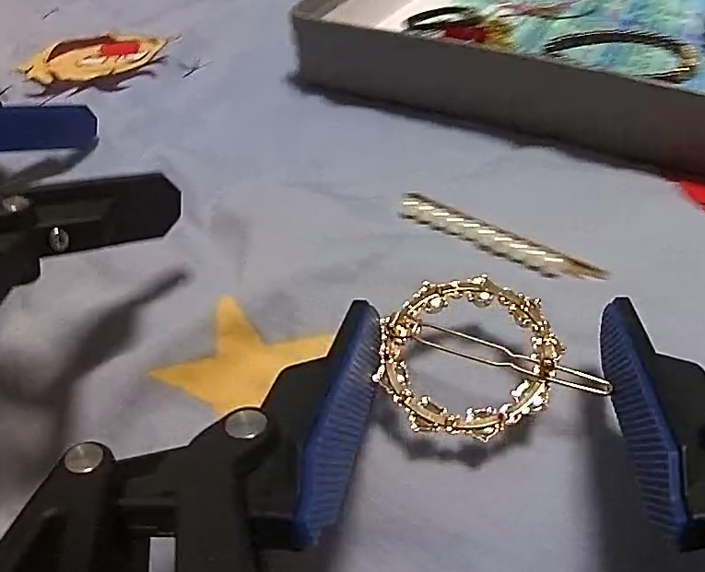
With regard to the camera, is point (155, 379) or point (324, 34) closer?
point (155, 379)

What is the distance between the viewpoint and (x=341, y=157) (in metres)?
0.211

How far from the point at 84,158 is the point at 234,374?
140mm

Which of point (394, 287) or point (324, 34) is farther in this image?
point (324, 34)

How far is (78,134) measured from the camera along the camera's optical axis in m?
0.220

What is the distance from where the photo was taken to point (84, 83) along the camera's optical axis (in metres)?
0.274

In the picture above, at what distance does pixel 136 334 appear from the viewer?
6.60 inches

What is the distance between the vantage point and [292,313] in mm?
161

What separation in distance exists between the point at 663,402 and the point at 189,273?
0.144 metres

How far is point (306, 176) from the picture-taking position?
0.675ft

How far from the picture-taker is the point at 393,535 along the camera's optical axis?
0.383 ft

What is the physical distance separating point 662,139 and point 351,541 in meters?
0.159

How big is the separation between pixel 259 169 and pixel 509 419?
0.139 meters

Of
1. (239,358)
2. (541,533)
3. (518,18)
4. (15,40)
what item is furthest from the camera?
(15,40)

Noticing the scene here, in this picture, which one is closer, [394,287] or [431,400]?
[431,400]

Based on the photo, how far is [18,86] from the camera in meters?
0.276

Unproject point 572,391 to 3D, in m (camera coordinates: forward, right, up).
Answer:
(0.128, 0.051, -0.027)

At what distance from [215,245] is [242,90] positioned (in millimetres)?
108

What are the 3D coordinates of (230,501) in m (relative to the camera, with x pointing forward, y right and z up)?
(0.065, -0.016, -0.026)

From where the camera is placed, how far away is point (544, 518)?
0.111m

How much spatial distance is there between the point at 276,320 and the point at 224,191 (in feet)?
0.223

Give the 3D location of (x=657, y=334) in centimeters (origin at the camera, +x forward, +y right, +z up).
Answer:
(13.2, 7.8, -1.5)

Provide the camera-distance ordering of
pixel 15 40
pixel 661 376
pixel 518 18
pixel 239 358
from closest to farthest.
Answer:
1. pixel 661 376
2. pixel 239 358
3. pixel 518 18
4. pixel 15 40
